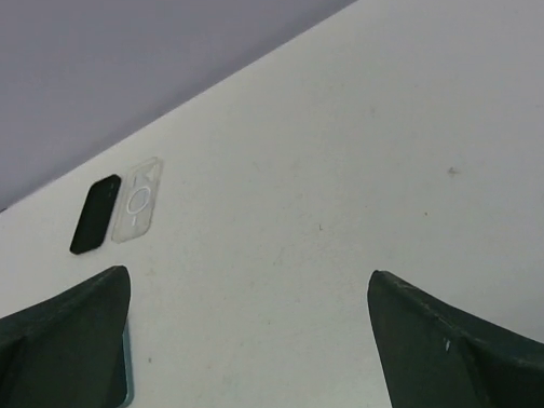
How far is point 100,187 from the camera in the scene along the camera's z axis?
0.758 meters

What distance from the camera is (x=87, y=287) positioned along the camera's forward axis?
117 mm

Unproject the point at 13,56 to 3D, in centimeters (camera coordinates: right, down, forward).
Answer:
(-43.9, -25.0, 71.2)

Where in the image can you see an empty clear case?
[137,199]

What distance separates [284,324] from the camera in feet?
1.384

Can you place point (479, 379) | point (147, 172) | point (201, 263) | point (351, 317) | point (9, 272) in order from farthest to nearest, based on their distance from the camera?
point (9, 272) → point (147, 172) → point (201, 263) → point (351, 317) → point (479, 379)

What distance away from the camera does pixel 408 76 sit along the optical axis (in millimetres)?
520

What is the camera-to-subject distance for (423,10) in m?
0.571

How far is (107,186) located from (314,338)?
1.674ft

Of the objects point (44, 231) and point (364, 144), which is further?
point (44, 231)

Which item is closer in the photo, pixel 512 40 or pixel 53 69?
pixel 512 40

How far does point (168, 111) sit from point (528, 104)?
61.6 centimetres

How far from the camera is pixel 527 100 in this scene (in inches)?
16.57

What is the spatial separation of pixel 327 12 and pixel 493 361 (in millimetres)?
728

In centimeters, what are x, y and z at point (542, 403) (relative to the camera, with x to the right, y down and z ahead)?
(3.9, 2.9, 6.1)

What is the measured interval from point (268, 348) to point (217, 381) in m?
0.065

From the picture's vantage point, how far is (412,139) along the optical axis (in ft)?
1.526

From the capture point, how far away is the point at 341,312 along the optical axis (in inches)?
15.64
